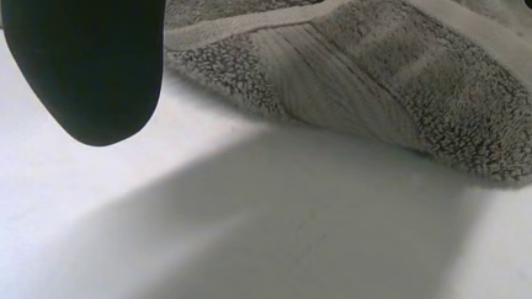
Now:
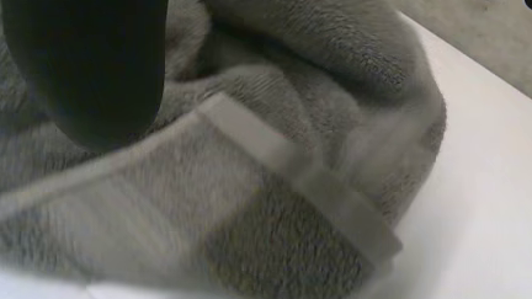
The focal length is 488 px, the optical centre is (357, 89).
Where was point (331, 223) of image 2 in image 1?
[526, 88]
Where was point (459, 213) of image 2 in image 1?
out of view
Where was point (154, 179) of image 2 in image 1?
[343, 34]
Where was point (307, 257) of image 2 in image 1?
[504, 121]
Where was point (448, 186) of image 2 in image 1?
out of view
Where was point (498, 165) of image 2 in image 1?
out of view
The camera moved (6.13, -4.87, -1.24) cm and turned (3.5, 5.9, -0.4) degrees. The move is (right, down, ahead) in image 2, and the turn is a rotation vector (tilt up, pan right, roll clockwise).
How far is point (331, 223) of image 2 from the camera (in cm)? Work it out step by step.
Match in image 1: (526, 88)
Lens distortion: small
Corrected for the turn = (526, 88) rotated by (-3.5, -5.9, 0.4) degrees = (472, 118)
Shift in x = 472 − 331 = 141 px
Pixels from centre = 472 − 357 = 115 px
Depth = (focal length × move right − pixels from centre × move ahead) / shift = (488 × 6.13 − 115 × (-1.24)) / 141 = (2991.44 − (-142.6)) / 141 = 3134.04 / 141 = 22.2 cm
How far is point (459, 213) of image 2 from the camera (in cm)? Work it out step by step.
Match in image 1: out of view, so can't triangulate
Depth ≈ 33.9 cm
